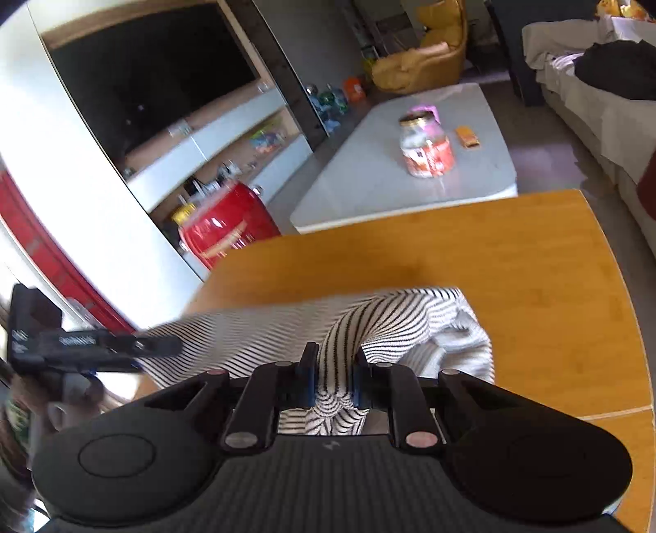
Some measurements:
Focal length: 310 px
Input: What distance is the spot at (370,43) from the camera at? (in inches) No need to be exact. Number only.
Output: 191
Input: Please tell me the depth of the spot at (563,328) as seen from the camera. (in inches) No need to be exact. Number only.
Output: 7
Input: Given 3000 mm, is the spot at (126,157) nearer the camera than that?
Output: yep
